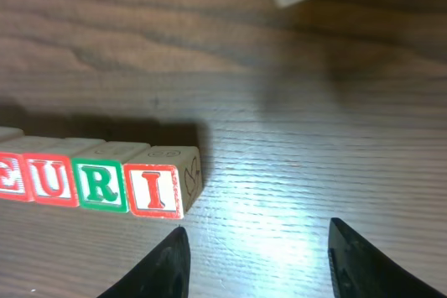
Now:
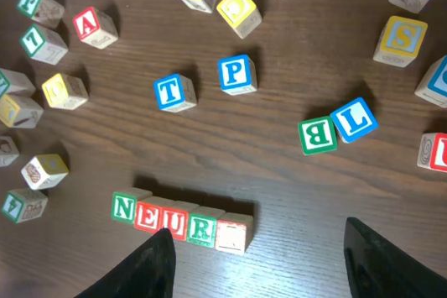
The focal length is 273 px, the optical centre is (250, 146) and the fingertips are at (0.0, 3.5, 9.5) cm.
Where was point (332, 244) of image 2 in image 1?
[343, 178]
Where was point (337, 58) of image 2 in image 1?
out of view
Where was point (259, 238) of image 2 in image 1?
[215, 183]
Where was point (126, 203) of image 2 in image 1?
out of view
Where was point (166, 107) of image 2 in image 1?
out of view
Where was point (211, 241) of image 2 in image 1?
[123, 202]
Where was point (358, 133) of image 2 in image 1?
out of view
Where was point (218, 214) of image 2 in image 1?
[129, 153]
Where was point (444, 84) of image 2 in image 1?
out of view
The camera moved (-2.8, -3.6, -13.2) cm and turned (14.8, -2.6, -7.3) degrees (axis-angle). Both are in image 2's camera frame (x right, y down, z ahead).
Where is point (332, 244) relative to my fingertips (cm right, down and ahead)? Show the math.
In image 1: (343, 178)
Lens distortion: small
Without the rotation = (343, 178) rotated by (-14.8, 2.6, 7.3) degrees = (355, 268)
Disparity in y = 268 - 244 = 24 px
Pixels from centre = 268 - 146 = 122 px
Depth = (focal length * move down - pixels from centre * move ahead) / disparity = (273 * (-3.6) - 122 * (-13.2)) / 24 = (-982.8 - (-1610.4)) / 24 = 627.6 / 24 = 26.2 cm
Right of the camera = (x - centre x) * depth / focal length = (332 - 250) * 26.2 / 273 = 7.9 cm
Down from the camera = (y - centre y) * depth / focal length = (244 - 146) * 26.2 / 273 = 9.4 cm
From the fingertips = (right, down, depth) - fingertips = (7.9, 9.4, 26.2) - (0.0, 3.5, 9.5) = (7.9, 5.9, 16.7) cm
Between the fingers? no
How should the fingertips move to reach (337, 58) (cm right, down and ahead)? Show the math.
In image 1: out of view, so can't triangulate
Estimated depth ≈ 26.4 cm
Right of the camera = (x - centre x) * depth / focal length = (337 - 250) * 26.4 / 273 = 8.4 cm
Down from the camera = (y - centre y) * depth / focal length = (58 - 146) * 26.4 / 273 = -8.5 cm
From the fingertips = (right, down, depth) - fingertips = (8.4, -8.5, 26.4) - (0.0, 3.5, 9.5) = (8.4, -12.0, 16.9) cm
Between the fingers? no
